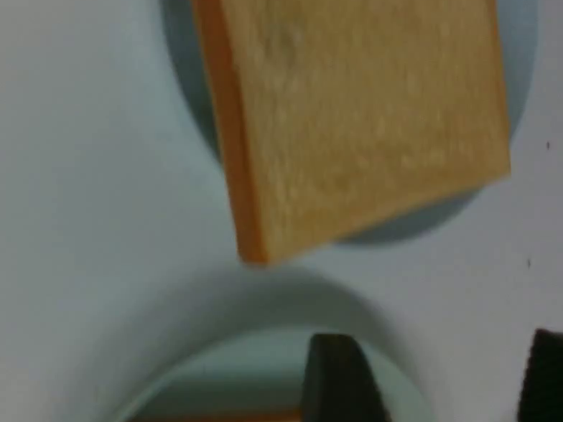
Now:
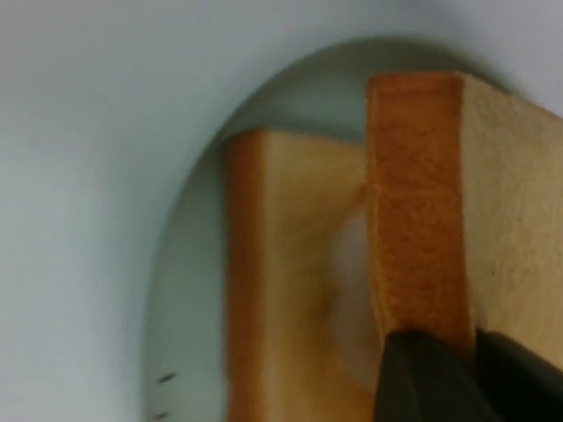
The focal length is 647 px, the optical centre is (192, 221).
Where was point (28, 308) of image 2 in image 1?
out of view
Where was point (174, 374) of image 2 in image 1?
out of view
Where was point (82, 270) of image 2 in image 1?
out of view
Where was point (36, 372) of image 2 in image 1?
out of view
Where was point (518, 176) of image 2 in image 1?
out of view
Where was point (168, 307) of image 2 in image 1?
out of view
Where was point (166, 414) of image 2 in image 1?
out of view
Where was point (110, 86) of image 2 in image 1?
out of view
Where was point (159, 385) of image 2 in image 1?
out of view
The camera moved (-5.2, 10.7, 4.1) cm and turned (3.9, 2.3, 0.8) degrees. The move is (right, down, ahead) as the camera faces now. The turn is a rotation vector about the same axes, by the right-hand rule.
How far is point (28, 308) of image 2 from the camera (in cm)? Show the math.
Same point in image 1: out of view, so can't triangulate
Depth ≈ 15.5 cm
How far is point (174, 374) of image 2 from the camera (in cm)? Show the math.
Same point in image 1: out of view, so can't triangulate
Depth ≈ 17.1 cm
